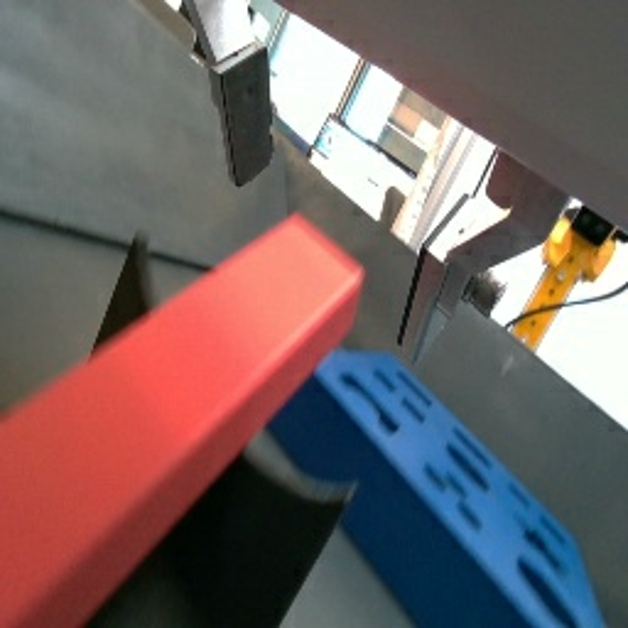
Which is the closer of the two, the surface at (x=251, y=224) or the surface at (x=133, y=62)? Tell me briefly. The surface at (x=133, y=62) is nearer.
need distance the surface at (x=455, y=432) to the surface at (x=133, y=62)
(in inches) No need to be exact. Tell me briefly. About 17 inches, straight-line.
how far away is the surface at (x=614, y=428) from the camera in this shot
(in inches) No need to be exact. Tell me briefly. Looks like 18 inches.
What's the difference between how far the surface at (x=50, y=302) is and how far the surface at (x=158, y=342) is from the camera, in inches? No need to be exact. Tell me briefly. About 4 inches.
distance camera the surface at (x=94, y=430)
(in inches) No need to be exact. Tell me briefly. Estimated at 4 inches.
